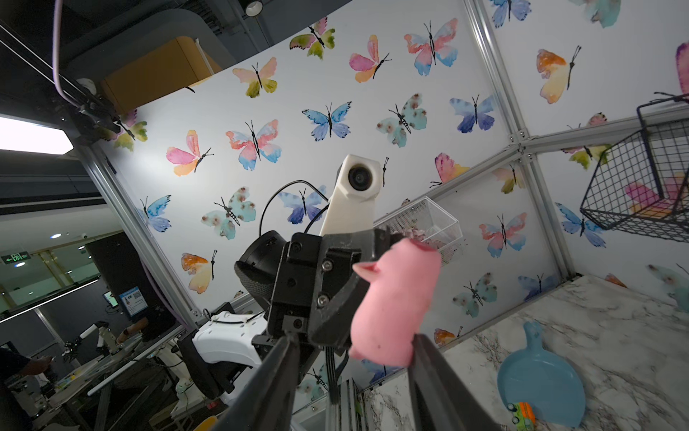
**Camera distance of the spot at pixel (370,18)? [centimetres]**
Estimated at 65.8 centimeters.

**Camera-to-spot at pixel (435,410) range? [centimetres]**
Somewhere near 6.2 centimeters.

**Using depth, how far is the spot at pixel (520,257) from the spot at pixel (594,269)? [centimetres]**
Around 16.5 centimeters.

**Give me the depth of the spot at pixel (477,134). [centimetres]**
It's 69.5 centimeters away.

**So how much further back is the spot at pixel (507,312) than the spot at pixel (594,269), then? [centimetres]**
10.7 centimeters behind.

